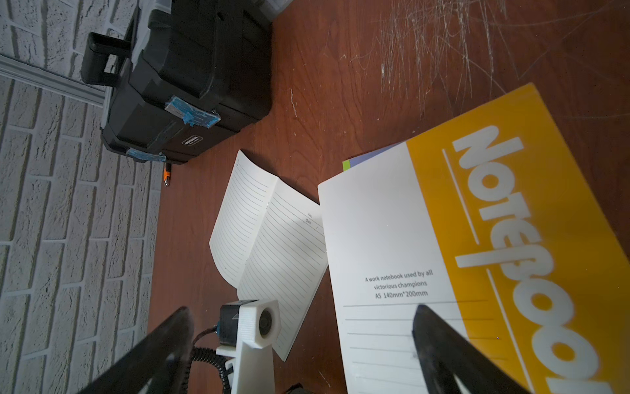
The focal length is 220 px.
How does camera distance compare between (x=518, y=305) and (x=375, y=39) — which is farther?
(x=375, y=39)

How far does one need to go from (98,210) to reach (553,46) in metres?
0.955

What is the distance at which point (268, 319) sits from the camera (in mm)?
209

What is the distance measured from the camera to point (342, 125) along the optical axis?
0.281 meters

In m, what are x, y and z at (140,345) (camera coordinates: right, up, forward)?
(-0.054, -0.046, 0.072)

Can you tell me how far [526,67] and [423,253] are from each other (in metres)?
0.164

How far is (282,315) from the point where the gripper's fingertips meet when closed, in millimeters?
244

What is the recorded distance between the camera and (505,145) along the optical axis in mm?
123

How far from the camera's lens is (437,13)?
0.221 meters

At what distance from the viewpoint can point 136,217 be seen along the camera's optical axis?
2.383 ft

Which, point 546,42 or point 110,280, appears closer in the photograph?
point 546,42

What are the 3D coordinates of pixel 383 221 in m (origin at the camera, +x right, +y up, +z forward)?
(0.058, -0.019, 0.162)

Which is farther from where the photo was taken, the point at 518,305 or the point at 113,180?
the point at 113,180

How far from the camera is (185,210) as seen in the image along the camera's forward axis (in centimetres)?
57.5

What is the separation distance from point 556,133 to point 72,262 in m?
0.935

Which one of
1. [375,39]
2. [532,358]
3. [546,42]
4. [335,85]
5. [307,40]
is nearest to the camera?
[532,358]

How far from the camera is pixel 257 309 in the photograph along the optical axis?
196 millimetres

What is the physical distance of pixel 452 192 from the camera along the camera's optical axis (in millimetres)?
136

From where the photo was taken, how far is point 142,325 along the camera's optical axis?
704 millimetres

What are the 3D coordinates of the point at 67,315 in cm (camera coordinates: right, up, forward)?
(-63.3, -30.4, 58.7)

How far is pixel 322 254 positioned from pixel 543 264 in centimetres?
20.2

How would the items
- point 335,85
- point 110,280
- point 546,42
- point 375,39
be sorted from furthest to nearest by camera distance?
point 110,280
point 335,85
point 375,39
point 546,42

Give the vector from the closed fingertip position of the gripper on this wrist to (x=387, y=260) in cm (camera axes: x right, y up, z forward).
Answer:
(5.8, 0.7, 6.1)

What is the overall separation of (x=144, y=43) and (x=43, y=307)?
699 millimetres

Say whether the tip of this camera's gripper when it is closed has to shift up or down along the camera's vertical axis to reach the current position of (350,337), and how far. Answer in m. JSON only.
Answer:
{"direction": "down", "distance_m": 0.049}

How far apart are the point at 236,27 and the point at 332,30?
0.481 feet

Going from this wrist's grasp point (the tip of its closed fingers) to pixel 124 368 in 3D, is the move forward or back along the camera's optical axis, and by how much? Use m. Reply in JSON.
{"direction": "back", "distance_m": 0.031}
